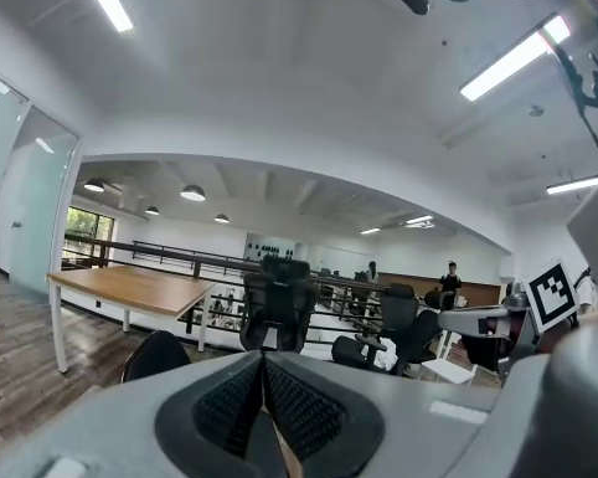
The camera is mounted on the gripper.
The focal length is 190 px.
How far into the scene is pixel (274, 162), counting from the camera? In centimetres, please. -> 215.9 cm.
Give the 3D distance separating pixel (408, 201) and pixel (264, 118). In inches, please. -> 87.5 in.
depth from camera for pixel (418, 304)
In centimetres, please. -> 221.9 cm.
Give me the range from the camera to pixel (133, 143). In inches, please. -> 70.7 in.
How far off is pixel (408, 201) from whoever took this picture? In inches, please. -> 100.7 in.
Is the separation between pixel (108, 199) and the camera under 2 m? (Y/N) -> N.
